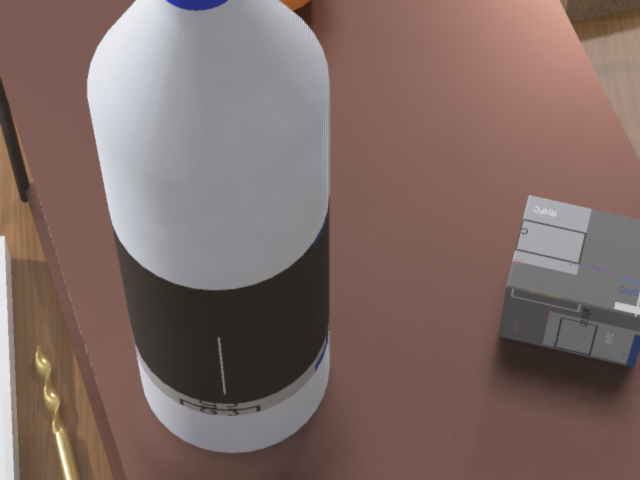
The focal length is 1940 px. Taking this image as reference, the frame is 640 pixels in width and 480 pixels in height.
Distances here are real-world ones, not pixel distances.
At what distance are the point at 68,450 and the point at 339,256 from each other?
0.935ft

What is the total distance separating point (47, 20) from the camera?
3.308 feet

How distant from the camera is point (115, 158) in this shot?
69.7 centimetres

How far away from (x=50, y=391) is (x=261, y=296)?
43.1 cm

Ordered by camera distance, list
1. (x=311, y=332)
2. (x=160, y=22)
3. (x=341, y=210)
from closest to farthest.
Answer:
(x=160, y=22) < (x=311, y=332) < (x=341, y=210)

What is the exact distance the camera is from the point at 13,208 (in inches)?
48.75

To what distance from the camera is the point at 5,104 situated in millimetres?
1146

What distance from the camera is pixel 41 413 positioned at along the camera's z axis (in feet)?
3.826

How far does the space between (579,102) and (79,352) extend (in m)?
0.362

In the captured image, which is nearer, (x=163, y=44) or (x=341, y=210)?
(x=163, y=44)

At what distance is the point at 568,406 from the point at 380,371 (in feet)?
0.290

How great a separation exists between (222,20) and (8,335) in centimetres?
55.0

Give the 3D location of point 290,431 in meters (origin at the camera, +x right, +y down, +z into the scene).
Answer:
(-0.013, 0.087, 0.886)

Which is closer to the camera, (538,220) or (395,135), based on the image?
(538,220)

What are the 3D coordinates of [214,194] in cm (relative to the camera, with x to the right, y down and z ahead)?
(-3.8, -1.6, 69.1)

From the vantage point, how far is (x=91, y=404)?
1153 mm

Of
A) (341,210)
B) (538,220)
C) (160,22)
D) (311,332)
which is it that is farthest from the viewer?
(341,210)

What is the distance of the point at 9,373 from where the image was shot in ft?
3.771

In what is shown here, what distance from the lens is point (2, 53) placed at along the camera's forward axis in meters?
0.998

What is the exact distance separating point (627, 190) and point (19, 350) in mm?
418

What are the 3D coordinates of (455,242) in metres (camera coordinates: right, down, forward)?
(0.066, 0.001, 0.941)

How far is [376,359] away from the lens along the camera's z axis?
90.9 cm

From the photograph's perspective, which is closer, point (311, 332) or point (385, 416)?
point (311, 332)
